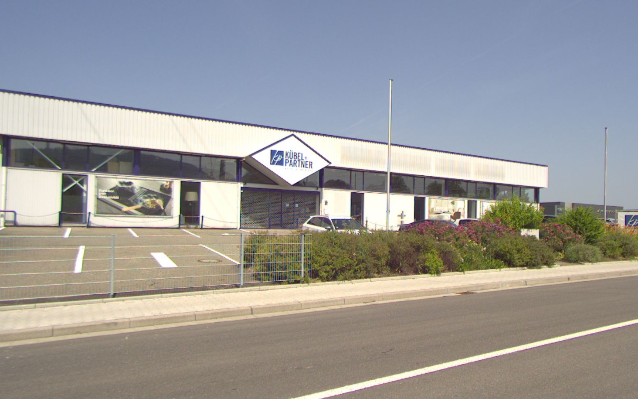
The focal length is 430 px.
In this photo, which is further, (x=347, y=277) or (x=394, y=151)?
(x=394, y=151)

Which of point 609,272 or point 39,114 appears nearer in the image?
point 609,272

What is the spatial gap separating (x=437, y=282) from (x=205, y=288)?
18.2ft

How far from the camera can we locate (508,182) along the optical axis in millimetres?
41152

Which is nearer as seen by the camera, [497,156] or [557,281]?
[557,281]

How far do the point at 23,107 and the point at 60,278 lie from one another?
660 inches

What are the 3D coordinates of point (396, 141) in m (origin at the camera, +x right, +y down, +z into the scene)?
(6.08, -4.33, 33.21)

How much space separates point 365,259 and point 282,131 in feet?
63.1

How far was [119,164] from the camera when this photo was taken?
2544cm

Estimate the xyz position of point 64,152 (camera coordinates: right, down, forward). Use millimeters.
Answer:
(-15555, -2745, 27186)

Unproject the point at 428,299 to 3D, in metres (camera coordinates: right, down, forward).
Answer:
(2.31, 2.02, 8.86)

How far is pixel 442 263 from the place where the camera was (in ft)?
40.8

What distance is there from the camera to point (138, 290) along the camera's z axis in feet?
28.7

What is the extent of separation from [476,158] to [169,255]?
30504 millimetres

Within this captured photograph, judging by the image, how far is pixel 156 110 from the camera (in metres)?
25.4

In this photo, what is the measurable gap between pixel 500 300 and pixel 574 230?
11.7m

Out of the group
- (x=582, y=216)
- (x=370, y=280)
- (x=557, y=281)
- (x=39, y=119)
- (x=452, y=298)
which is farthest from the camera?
(x=39, y=119)

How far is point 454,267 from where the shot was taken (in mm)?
12584

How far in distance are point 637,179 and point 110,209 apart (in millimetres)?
60004

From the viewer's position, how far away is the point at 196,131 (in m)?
26.3

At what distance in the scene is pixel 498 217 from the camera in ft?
54.7

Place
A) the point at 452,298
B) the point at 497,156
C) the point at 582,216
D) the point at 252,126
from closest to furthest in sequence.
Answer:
the point at 452,298 < the point at 582,216 < the point at 252,126 < the point at 497,156

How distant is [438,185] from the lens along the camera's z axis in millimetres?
44051
